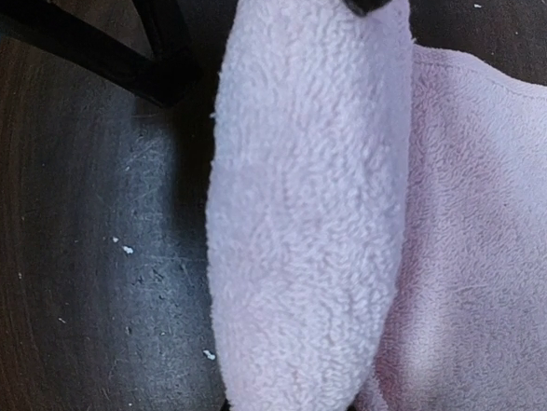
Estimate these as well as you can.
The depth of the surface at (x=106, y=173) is 12 cm.
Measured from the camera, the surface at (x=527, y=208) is 9 cm away.
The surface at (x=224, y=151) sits 5 cm from the camera.
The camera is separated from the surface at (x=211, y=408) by 11 cm.
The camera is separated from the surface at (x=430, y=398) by 9 cm.
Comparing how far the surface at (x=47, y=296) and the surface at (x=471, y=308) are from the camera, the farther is the surface at (x=47, y=296).
